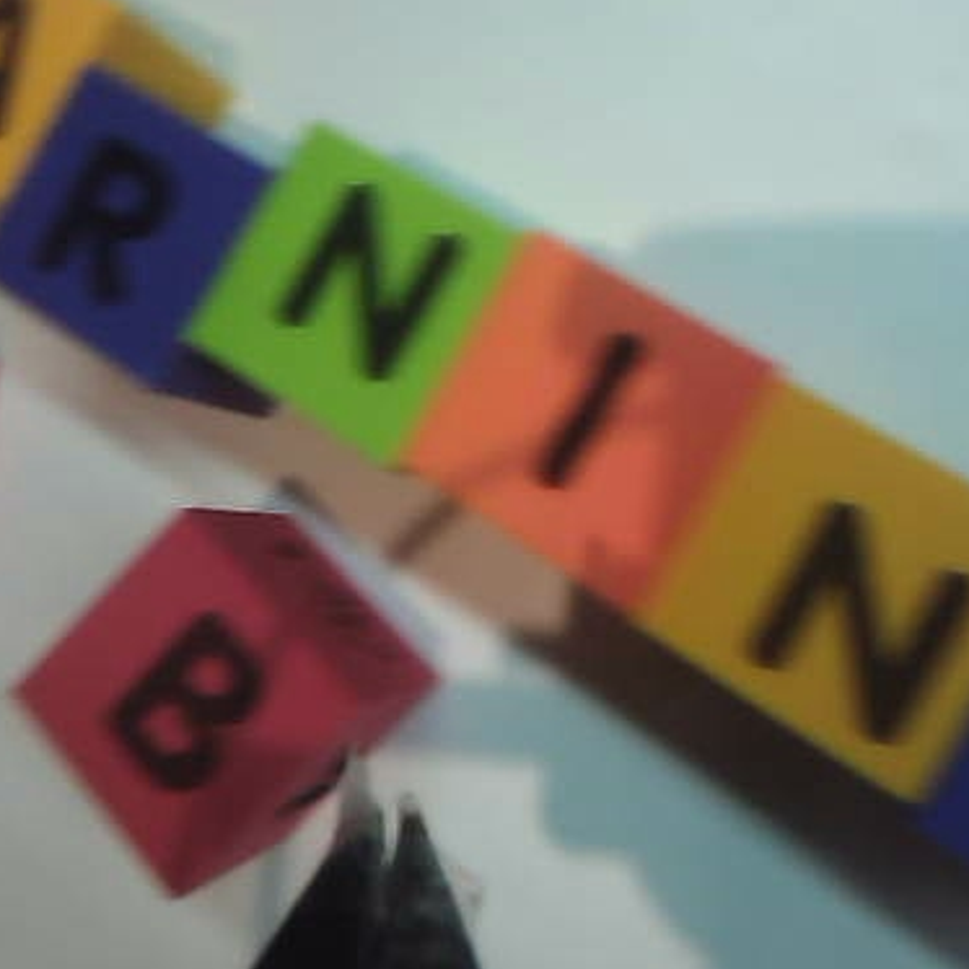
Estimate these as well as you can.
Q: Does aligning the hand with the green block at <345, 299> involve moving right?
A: Nope
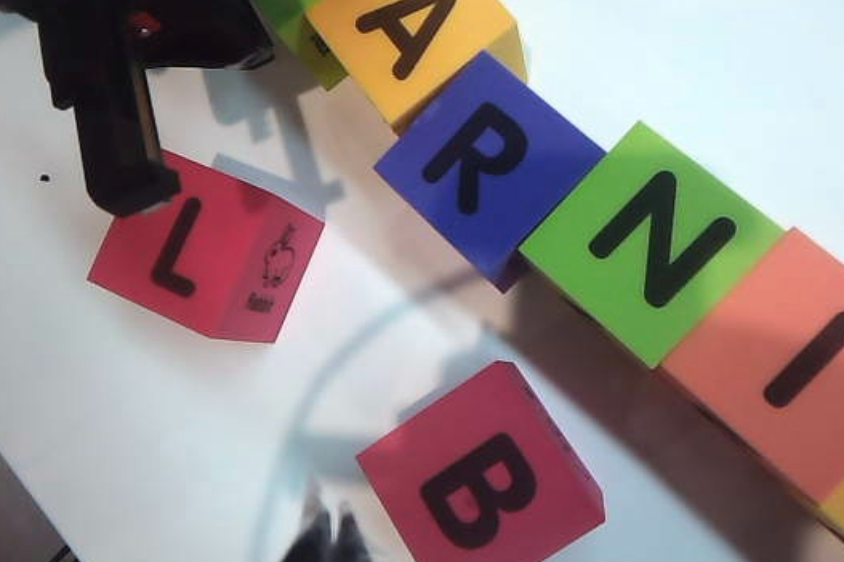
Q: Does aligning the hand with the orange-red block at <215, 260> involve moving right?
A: Nope
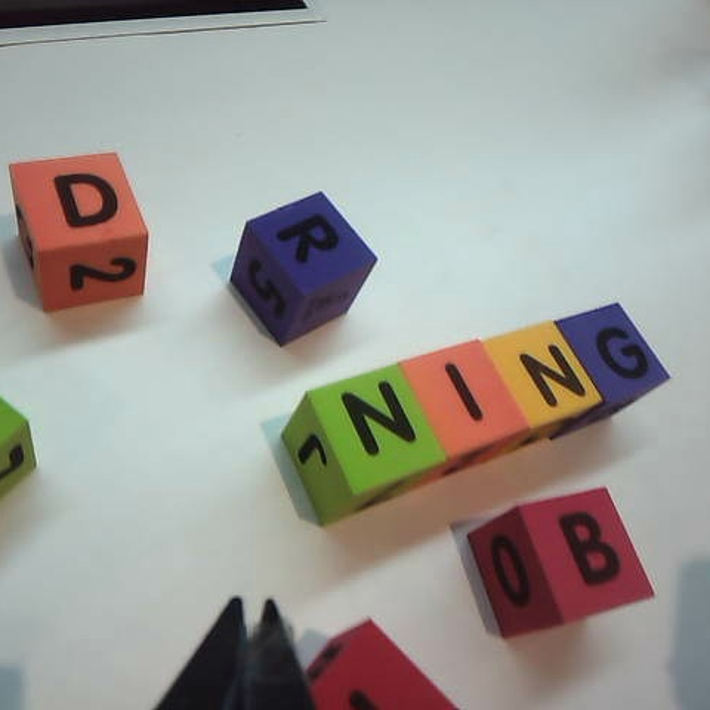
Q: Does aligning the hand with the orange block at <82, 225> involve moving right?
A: Nope
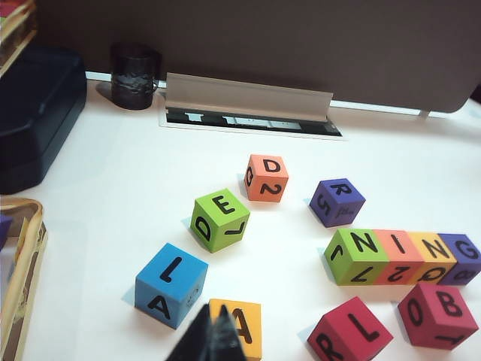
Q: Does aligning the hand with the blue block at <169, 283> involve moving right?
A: Nope
